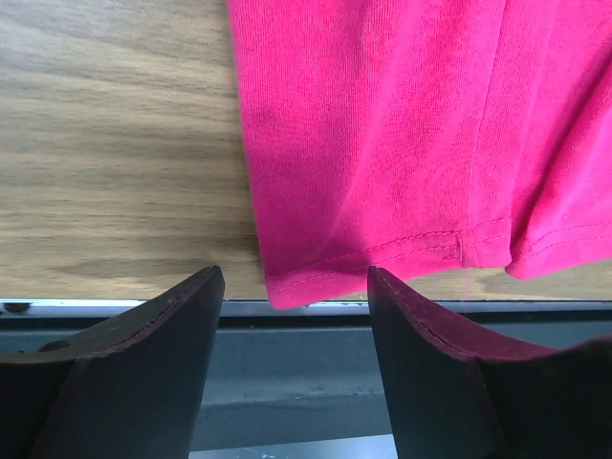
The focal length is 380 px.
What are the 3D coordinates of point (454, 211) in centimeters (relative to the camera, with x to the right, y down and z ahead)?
(5.8, -0.9, 14.7)

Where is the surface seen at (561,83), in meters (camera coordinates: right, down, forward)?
(0.086, -0.051, 0.125)

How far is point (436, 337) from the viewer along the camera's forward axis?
0.079 m

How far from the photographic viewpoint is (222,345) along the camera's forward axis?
0.610 ft

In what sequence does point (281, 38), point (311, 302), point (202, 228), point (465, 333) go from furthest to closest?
point (311, 302), point (202, 228), point (281, 38), point (465, 333)

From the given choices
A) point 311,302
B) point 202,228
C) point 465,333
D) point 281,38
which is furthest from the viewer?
point 311,302

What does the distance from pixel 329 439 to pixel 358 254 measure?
0.599ft

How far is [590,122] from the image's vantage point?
131 mm

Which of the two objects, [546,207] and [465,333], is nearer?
[465,333]

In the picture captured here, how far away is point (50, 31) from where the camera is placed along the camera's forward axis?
0.095m

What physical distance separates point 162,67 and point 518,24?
105mm

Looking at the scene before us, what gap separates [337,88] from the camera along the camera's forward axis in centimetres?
11.2

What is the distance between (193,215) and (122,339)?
2.55 inches

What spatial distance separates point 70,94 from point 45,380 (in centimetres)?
8.6

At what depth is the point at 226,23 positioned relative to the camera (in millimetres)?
100

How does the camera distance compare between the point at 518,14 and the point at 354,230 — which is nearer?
the point at 518,14

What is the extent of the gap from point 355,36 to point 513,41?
0.050 m

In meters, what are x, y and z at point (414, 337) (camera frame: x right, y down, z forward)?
(0.025, 0.024, 0.088)

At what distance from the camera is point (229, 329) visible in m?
0.180

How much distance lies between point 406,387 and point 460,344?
0.031 meters

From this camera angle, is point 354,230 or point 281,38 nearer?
point 281,38

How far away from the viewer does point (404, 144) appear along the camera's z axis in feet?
0.424

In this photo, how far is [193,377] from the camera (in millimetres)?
117
